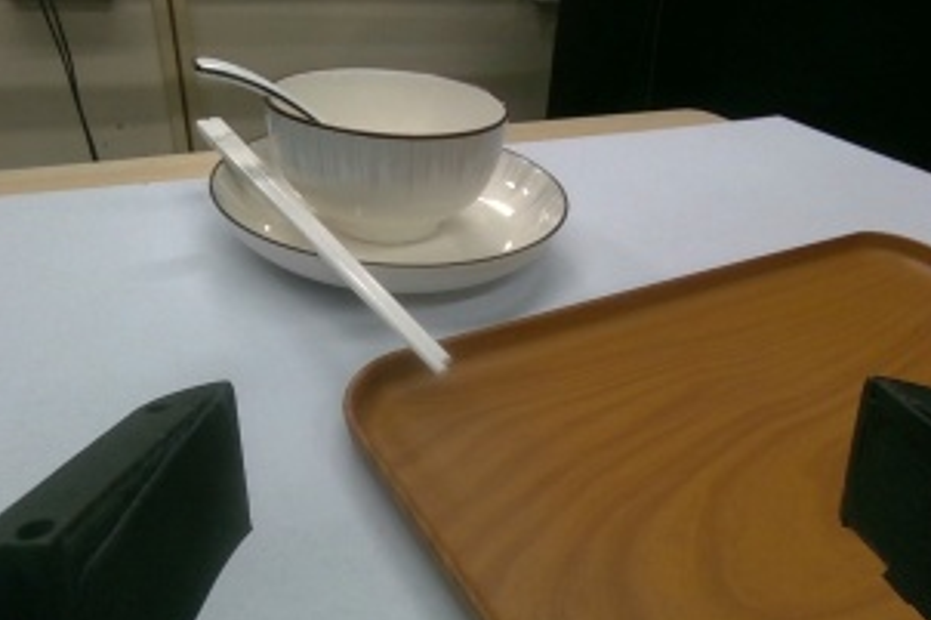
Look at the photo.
For the bowl seen at (389, 165), the width is 10.2 cm.
The straight-line distance between the bowl seen at (389, 165) and the spoon seen at (211, 66) is 8.8 cm.
The distance between the lens and the bowl seen at (389, 165) is 28.4 cm.
